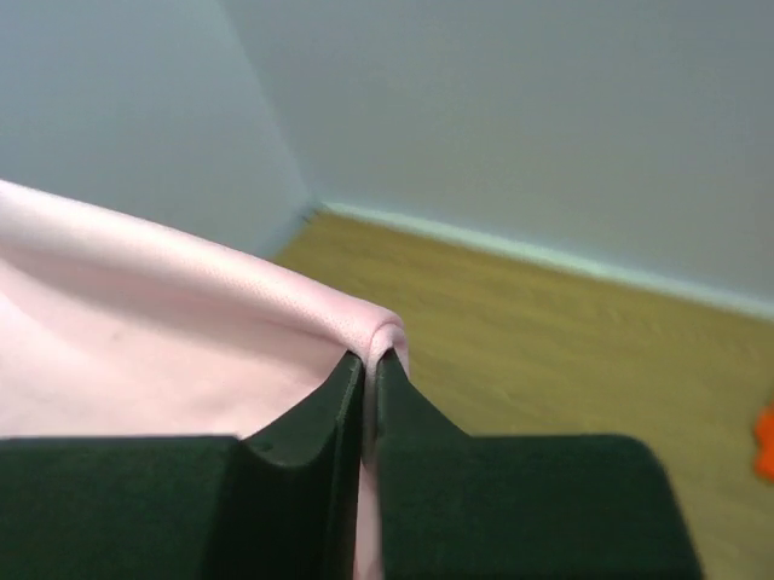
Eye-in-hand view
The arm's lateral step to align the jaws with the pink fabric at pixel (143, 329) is 10.1 cm to the left.
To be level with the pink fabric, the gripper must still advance 4.0 cm.
